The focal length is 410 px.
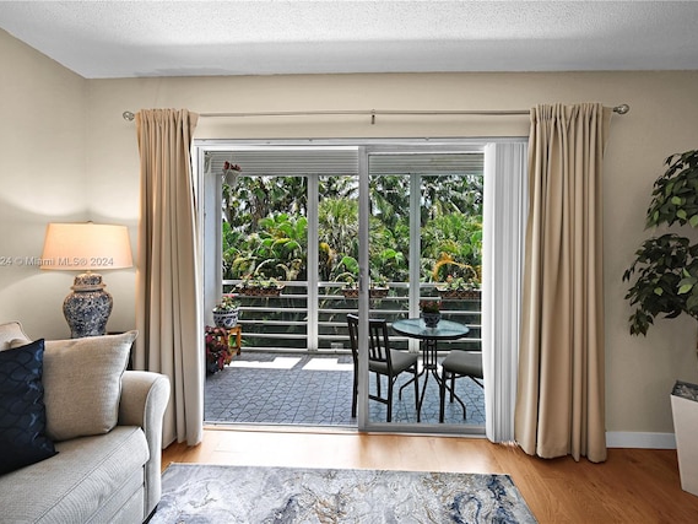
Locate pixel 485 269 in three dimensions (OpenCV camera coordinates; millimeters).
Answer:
(976, 52, 2908)

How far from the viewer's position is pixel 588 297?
260 centimetres

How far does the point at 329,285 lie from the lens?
501 centimetres

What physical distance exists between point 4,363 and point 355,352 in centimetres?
218

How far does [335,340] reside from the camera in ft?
15.4

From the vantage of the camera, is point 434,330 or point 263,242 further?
point 263,242

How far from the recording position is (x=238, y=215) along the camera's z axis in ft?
17.8

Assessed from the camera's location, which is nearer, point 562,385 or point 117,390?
point 117,390

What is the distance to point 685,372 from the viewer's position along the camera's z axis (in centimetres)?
279

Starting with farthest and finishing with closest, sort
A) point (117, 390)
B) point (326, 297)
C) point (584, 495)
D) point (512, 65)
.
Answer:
point (326, 297) → point (512, 65) → point (584, 495) → point (117, 390)

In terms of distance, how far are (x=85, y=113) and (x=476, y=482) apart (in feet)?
11.9

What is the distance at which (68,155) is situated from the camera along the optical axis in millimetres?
2817

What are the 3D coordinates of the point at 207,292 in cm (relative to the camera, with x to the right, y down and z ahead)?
(-178, 39, 512)

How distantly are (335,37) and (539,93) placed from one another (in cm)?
146

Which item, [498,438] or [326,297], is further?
[326,297]

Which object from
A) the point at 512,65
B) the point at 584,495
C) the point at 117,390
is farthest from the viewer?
the point at 512,65

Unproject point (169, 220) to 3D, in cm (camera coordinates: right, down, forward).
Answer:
(-122, -28, 275)

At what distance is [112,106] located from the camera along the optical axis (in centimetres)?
297

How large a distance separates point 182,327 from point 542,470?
8.22 feet

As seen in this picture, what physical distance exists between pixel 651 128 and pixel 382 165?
1842 mm

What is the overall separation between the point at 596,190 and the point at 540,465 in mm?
1787

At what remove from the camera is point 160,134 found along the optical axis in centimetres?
275

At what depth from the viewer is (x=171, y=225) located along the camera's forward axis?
2758 millimetres
